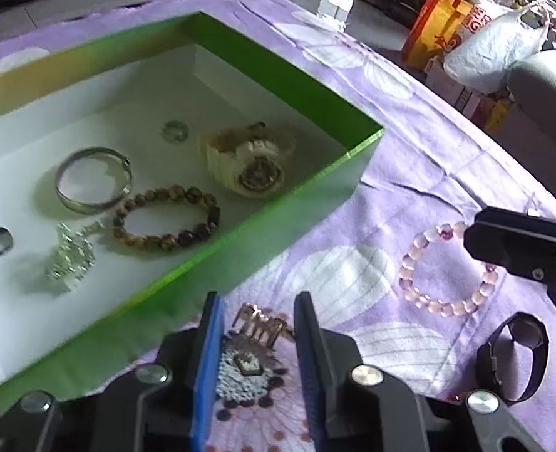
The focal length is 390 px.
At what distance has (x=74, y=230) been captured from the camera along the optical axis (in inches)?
9.11

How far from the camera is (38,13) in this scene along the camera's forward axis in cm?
121.2

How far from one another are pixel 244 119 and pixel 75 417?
0.977ft

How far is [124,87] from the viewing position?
0.305 m

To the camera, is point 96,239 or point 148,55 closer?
point 96,239

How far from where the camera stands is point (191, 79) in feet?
1.158

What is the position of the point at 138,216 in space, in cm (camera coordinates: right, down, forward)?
(-9.5, -0.6, 24.9)

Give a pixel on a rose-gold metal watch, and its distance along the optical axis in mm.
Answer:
(262, 326), 114 mm

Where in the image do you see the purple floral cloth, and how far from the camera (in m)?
(414, 120), 0.402 m

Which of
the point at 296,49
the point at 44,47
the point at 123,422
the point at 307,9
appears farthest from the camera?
the point at 307,9

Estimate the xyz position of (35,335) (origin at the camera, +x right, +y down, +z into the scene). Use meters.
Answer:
(-0.138, 0.065, 0.184)

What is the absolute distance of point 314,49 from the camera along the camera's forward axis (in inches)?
17.81

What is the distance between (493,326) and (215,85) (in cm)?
32.3

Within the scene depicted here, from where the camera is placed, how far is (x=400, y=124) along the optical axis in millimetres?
390

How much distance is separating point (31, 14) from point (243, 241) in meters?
1.690

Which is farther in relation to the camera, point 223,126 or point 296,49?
point 296,49

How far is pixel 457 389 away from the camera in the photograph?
0.730 feet

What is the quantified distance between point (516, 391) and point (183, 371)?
262 millimetres

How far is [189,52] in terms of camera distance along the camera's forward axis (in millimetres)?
332
